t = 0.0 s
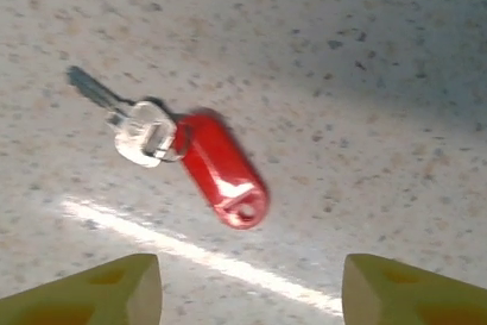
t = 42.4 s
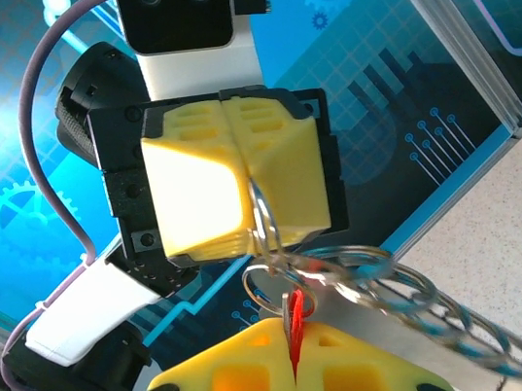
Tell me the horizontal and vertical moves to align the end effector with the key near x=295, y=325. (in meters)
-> Left by 0.000 m, then up by 0.010 m
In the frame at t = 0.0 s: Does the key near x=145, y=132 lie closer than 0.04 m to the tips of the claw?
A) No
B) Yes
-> A)
